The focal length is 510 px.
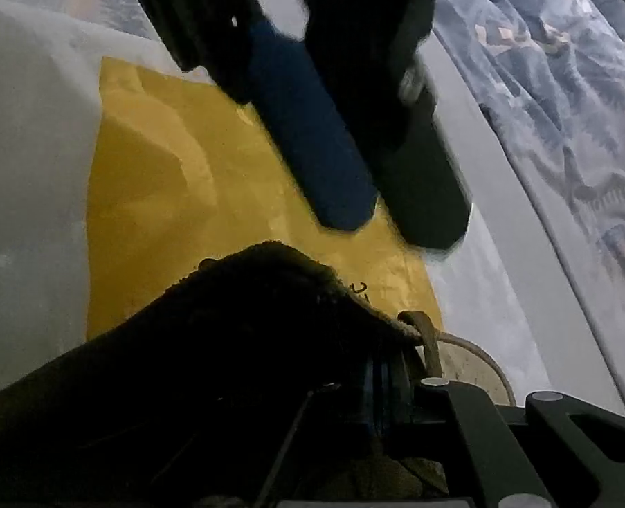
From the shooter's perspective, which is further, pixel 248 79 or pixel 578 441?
pixel 248 79

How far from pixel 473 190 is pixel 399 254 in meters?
0.179

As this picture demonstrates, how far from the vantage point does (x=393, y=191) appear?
0.116 metres

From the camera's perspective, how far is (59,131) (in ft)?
0.555

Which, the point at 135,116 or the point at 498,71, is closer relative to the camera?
the point at 135,116

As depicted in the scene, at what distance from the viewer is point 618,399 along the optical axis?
0.464m

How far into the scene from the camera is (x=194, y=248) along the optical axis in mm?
202

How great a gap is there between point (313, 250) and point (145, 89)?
0.108 m

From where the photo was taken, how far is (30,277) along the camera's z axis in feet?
0.488

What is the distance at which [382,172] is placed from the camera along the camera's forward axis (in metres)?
0.113

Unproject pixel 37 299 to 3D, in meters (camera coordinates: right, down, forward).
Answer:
(-0.088, 0.015, 0.148)

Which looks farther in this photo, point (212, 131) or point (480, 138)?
point (480, 138)

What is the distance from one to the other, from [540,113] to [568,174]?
0.102 meters

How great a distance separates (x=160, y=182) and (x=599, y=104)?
0.760 metres

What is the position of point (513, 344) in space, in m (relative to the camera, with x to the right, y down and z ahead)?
(0.125, 0.058, 0.306)

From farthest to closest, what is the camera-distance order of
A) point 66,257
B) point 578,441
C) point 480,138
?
point 480,138
point 66,257
point 578,441

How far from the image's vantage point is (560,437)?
0.070m

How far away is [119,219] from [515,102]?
1.996ft

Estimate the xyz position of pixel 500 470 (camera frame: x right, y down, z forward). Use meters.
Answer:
(0.024, 0.030, 0.062)

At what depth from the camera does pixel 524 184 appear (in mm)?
539

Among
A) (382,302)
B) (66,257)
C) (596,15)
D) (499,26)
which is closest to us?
(66,257)

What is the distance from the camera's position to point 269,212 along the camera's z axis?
23.1 cm

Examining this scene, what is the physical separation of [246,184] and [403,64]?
0.453ft
